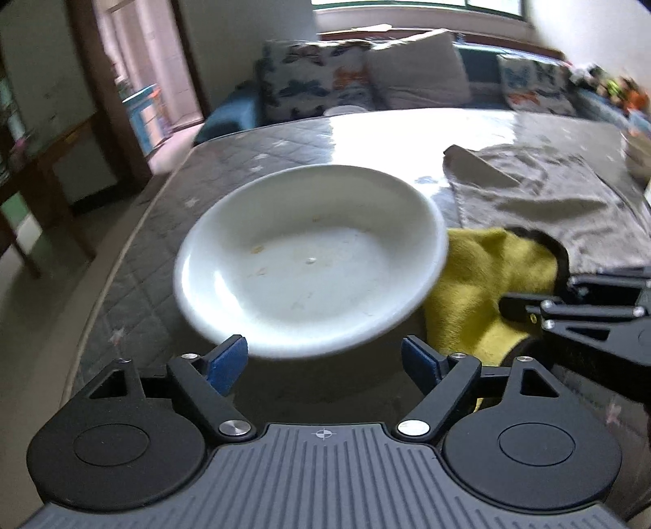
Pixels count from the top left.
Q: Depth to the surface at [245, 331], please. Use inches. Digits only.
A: 8.1
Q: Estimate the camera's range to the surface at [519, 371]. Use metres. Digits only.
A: 0.078
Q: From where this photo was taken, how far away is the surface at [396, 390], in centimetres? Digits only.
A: 18.3
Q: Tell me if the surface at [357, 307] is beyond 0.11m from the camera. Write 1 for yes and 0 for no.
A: 1
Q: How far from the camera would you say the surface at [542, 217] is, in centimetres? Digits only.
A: 27.5
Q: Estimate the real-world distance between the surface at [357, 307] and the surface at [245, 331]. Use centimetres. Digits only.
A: 8.4
